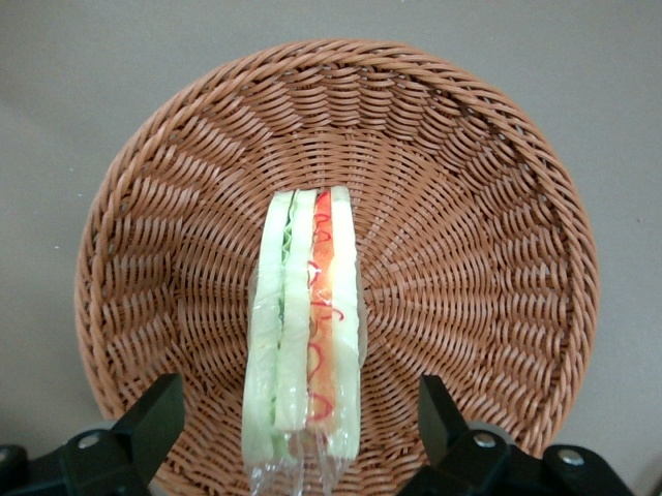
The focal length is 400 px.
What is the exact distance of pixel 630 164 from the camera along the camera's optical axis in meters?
0.281

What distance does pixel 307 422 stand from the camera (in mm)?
156

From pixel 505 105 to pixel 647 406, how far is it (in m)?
0.254

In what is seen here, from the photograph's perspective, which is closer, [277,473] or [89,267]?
[277,473]

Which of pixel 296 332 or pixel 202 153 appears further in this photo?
pixel 202 153

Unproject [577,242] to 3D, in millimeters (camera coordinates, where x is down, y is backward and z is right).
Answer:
(-6, -219, 134)

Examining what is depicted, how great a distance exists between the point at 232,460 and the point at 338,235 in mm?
163

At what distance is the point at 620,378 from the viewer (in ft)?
0.968

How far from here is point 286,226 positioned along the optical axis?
21.5 centimetres

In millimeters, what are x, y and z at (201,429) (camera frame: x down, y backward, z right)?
(113, -255, -85)

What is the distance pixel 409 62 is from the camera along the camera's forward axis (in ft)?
0.697

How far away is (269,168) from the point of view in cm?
25.6

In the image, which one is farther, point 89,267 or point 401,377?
point 401,377

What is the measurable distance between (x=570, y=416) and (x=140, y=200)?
330mm

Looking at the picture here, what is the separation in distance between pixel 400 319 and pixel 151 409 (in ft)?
0.569

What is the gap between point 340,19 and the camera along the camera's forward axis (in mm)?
264

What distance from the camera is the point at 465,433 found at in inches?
4.32

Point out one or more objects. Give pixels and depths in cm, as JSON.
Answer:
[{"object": "sandwich", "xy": [305, 332], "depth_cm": 17.7}, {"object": "basket", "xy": [486, 258], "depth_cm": 26.4}]
